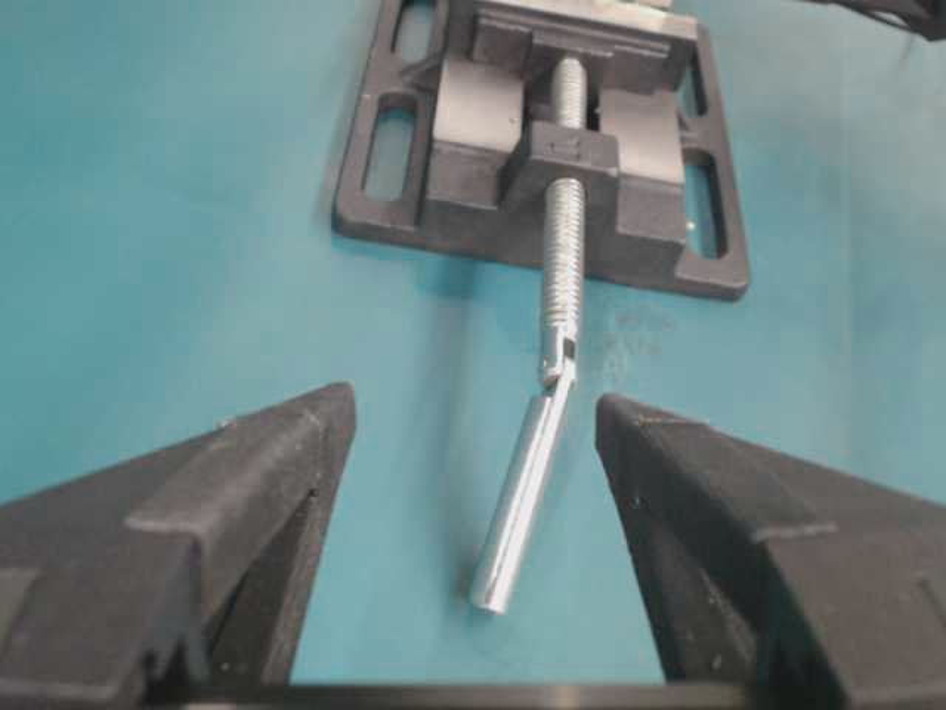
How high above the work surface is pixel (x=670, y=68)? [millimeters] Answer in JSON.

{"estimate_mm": 38}

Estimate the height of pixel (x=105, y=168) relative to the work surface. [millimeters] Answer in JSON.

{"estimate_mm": 0}

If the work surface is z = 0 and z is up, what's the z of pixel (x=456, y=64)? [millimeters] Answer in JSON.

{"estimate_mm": 26}

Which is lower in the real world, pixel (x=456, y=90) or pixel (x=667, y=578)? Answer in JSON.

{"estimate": "pixel (x=456, y=90)"}

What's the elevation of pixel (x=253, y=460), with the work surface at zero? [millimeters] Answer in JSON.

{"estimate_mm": 166}

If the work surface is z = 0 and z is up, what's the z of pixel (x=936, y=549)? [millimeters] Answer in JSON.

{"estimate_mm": 188}

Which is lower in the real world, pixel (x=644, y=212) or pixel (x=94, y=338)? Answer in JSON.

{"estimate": "pixel (x=94, y=338)"}

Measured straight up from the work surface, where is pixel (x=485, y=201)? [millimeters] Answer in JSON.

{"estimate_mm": 24}

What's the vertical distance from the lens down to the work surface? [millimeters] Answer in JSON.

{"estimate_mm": 244}

